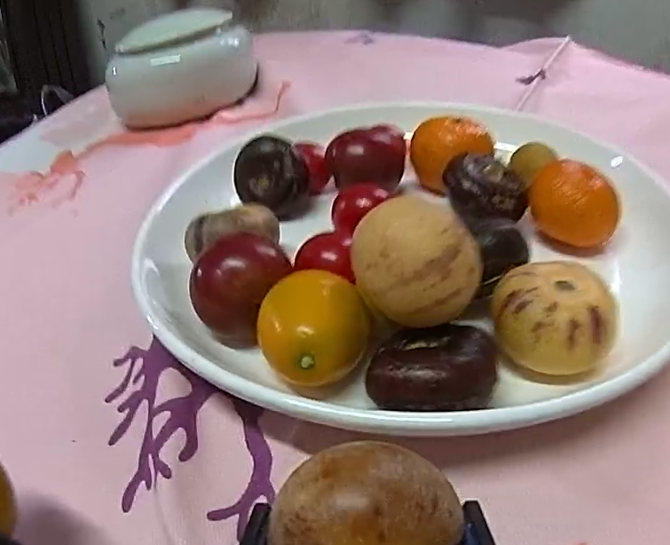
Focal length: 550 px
[request] How distant is point 472,419 from point 137,422?
(A) 0.353 m
(B) 0.127 m
(C) 0.077 m
(D) 0.212 m
[reply] B
[request] I'd like the distance from the camera to point 88,130.
(A) 0.148 m
(B) 0.082 m
(C) 0.267 m
(D) 0.482 m
[reply] D
[request] What's the distance between point 276,351 and point 392,281?
(A) 0.043 m
(B) 0.075 m
[reply] A
[request] Compute the depth difference, point 31,59 minus point 137,422.
(A) 0.638 m
(B) 1.023 m
[reply] B
[request] How distant is point 285,522 from point 31,59?
(A) 0.542 m
(B) 2.535 m
(C) 0.906 m
(D) 1.516 m
[reply] D
[request] the depth at point 285,522?
(A) 0.098 m
(B) 0.012 m
(C) 0.024 m
(D) 0.048 m
[reply] A
